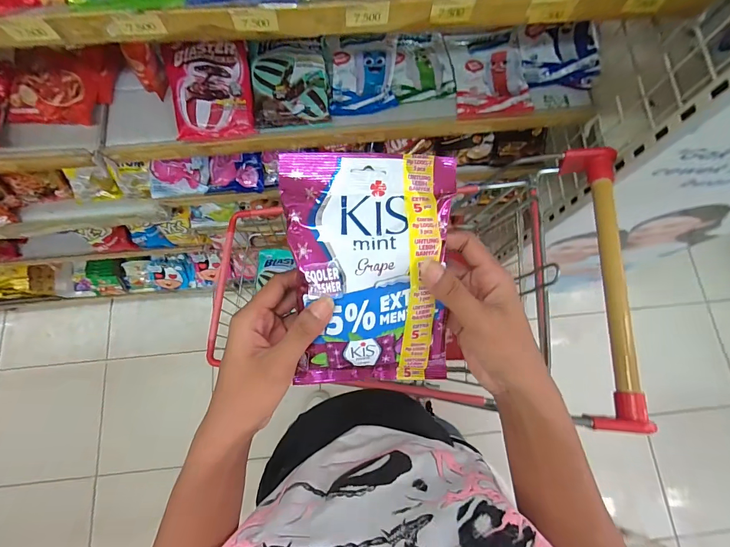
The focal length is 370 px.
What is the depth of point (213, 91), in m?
0.628
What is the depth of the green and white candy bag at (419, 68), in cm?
69.5
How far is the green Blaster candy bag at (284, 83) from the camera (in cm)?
66.1
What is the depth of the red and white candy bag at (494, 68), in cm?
68.7
